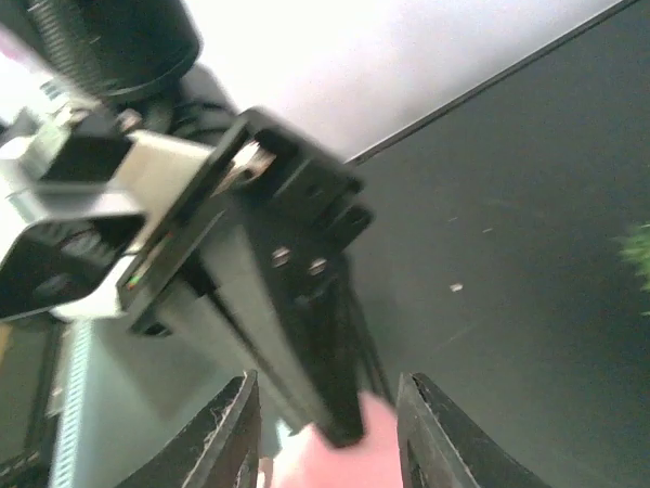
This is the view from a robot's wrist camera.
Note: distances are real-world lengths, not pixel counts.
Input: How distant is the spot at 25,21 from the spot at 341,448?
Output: approx. 7.4 in
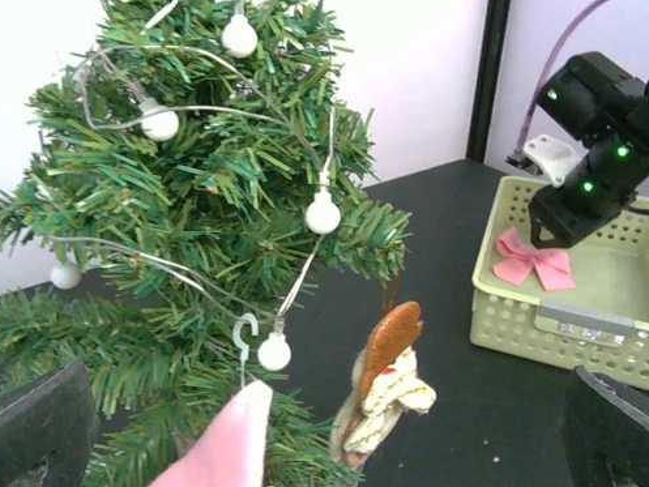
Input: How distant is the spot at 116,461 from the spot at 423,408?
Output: approx. 7.2 in
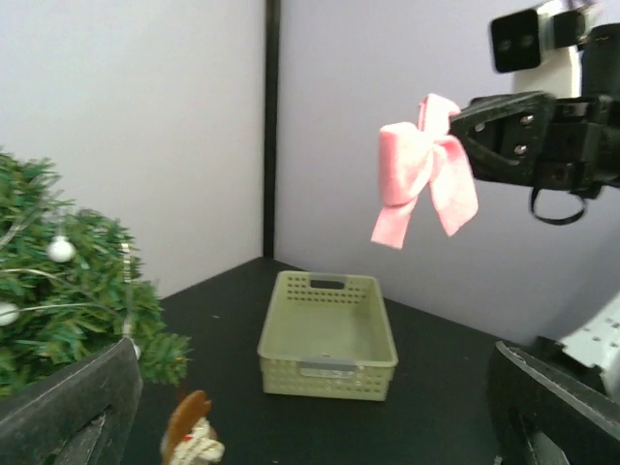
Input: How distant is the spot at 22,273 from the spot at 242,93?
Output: approx. 31.1 in
